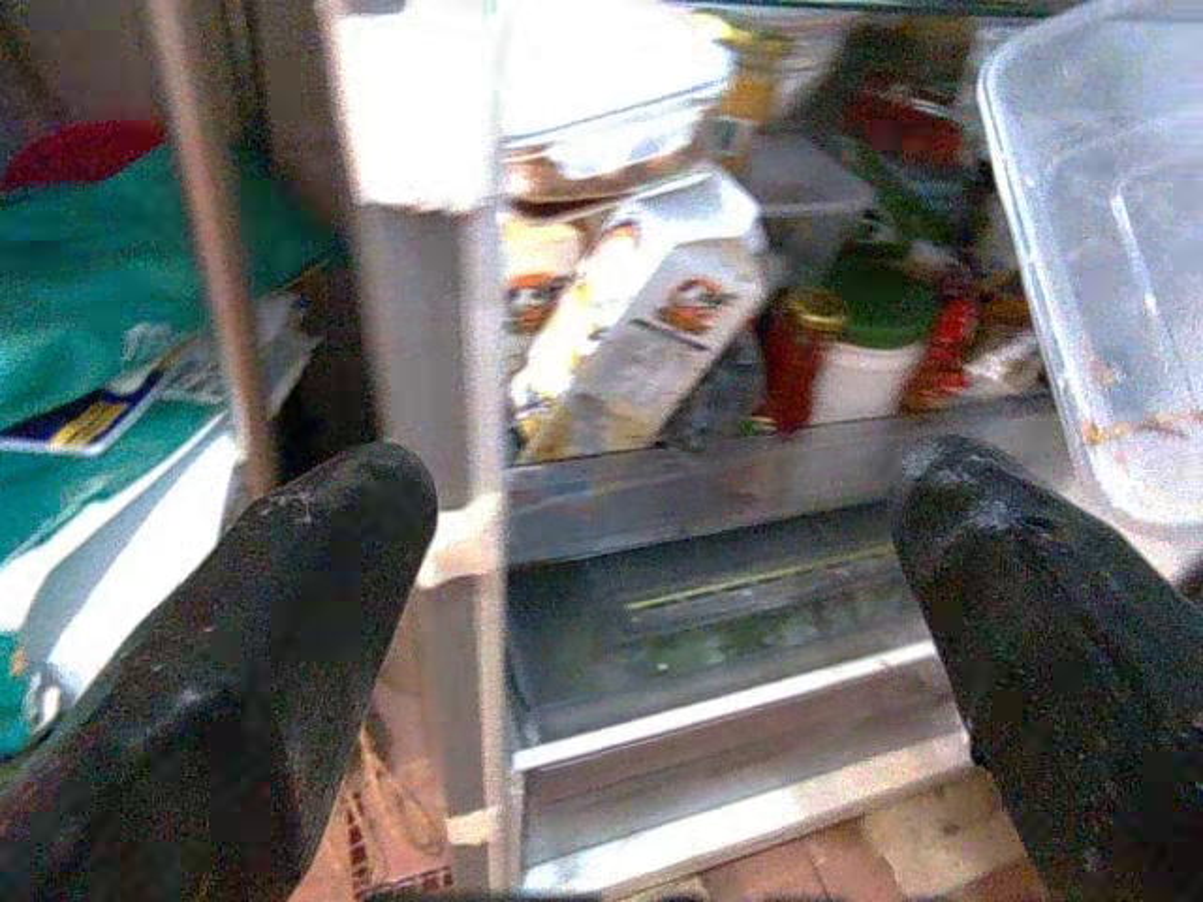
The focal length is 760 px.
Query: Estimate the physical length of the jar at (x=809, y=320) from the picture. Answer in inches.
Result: 3.2 inches.
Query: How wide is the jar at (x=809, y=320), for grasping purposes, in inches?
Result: 1.4 inches.
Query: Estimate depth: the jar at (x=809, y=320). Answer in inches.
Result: 17.2 inches.
